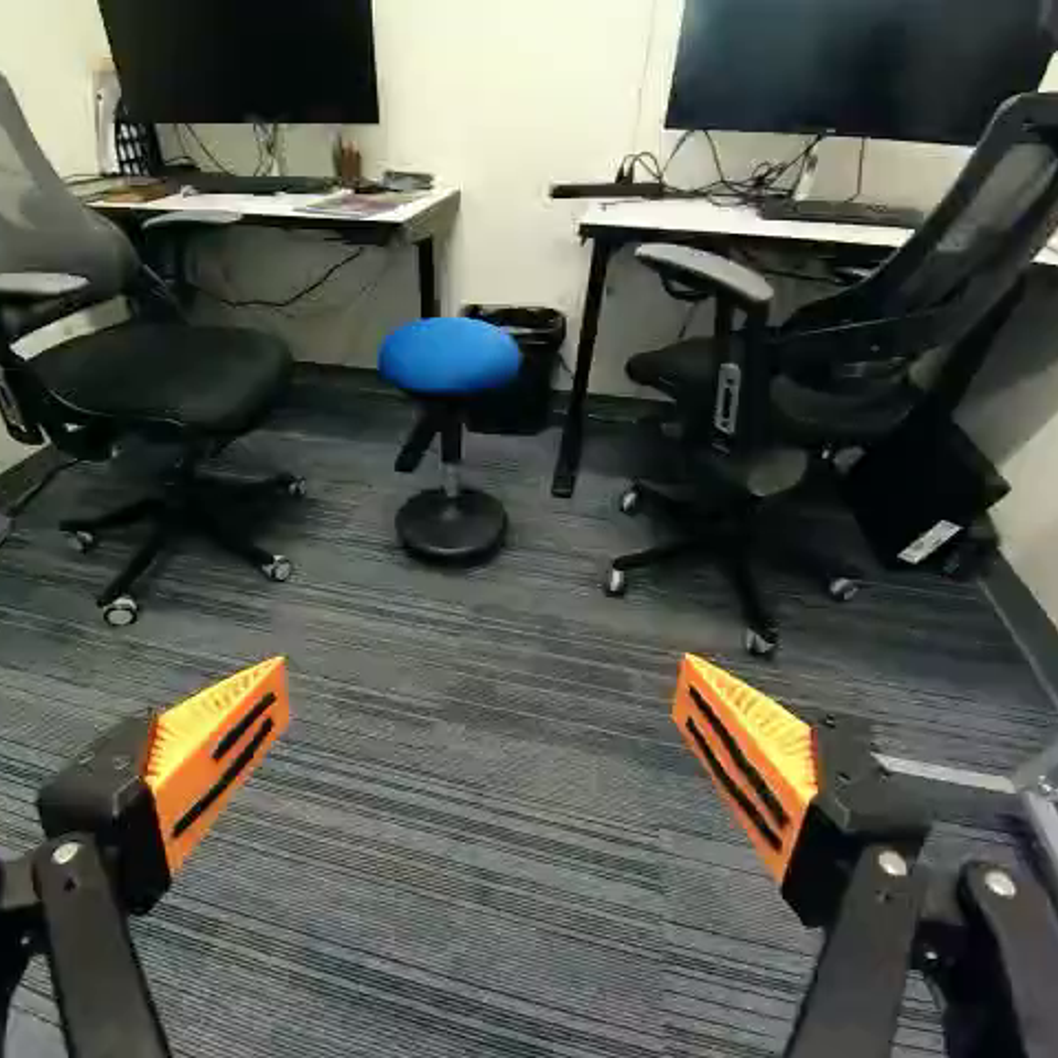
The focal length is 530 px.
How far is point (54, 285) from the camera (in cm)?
80.7
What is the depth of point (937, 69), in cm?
116.8
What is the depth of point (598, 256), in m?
1.54
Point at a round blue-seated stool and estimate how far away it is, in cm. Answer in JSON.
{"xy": [444, 362], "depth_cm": 110.2}
